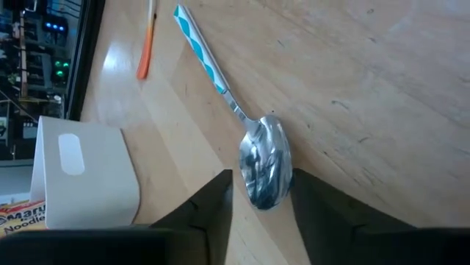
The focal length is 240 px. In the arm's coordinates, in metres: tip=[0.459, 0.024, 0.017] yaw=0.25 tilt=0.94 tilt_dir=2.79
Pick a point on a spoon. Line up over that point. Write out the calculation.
Spoon: at (264, 162)
Where the gripper would land: (258, 176)
Gap right in the image ≈ 0.004 m
Gap up in the image ≈ 0.006 m
Image right, in the arm's axes = (cos(yaw), sin(yaw)) = (cos(0.25), sin(0.25)) = (0.969, 0.247)
Image up, in the arm's axes = (-sin(yaw), cos(yaw)) = (-0.247, 0.969)
Move = gap right · image right + gap up · image up = 0.004 · (0.969, 0.247) + 0.006 · (-0.247, 0.969) = (0.002, 0.007) m
Target = tip + move = (0.459, 0.024) + (0.002, 0.007) = (0.461, 0.031) m
Length of the move = √(0.002² + 0.007²) = 0.007 m
Lined up to begin with (within 0.02 m)? 0.007 < 0.02, so yes
